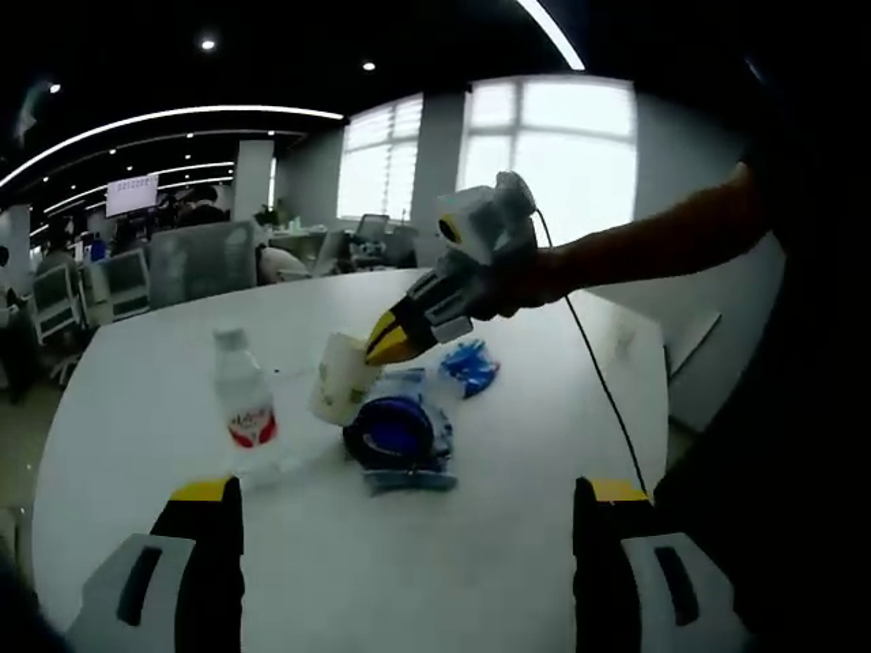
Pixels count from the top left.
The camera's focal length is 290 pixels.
[request] Can you estimate how far the blue wrapper at (470, 365) is from the blue roll at (395, 429)?
A: 21.5 cm B: 13.2 cm C: 8.2 cm
[reply] A
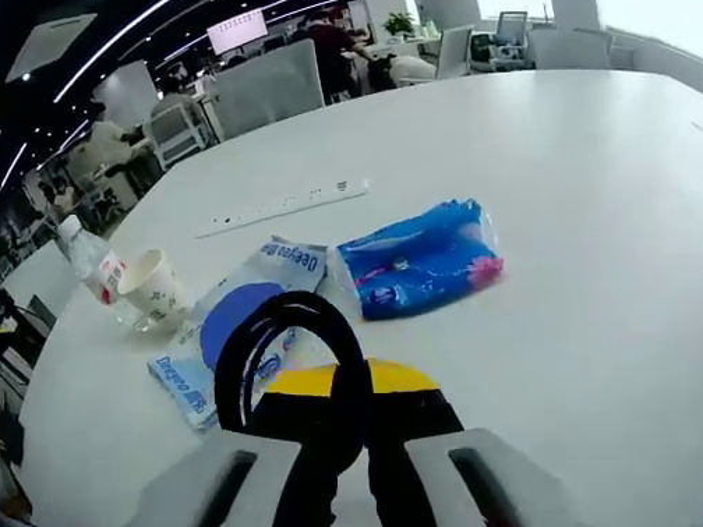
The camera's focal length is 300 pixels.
[request] Can you estimate how far the power strip at (288, 207) is from the blue pouch at (421, 258)?
A: 26.6 cm B: 12.6 cm
[reply] A
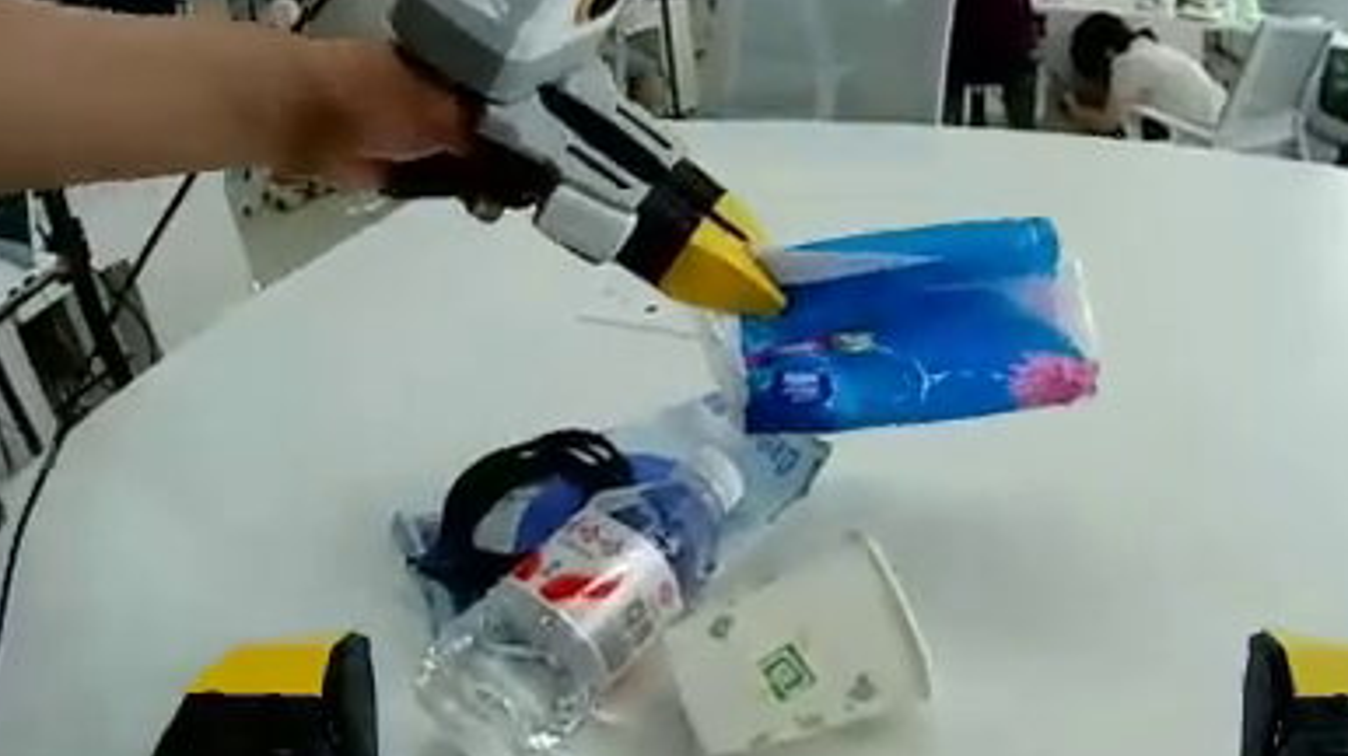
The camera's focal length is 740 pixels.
[request] Can you estimate how far the paper cup at (803, 652) is from the blue tissue pack at (912, 341)?
A: 12.2 cm B: 7.3 cm
[reply] A
